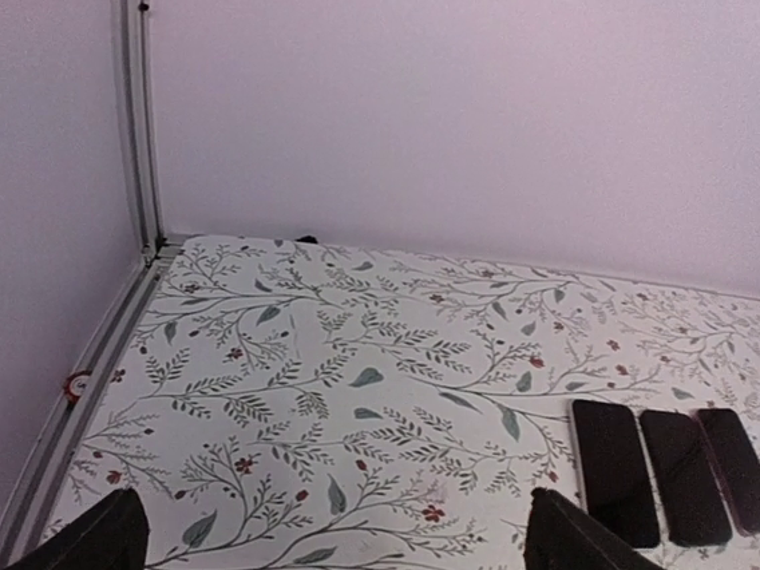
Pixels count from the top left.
Determine the axial distance between the fingertips and the phone at column 614, row 478. Use millimeters. A rough figure will do. Leave out the unit. Answer: 145
What lateral offset separates the phone at column 614, row 478 from the gripper's fingertips in millimeters? A rough figure will do. Leave out the unit. Use signs: + is right. Answer: +227
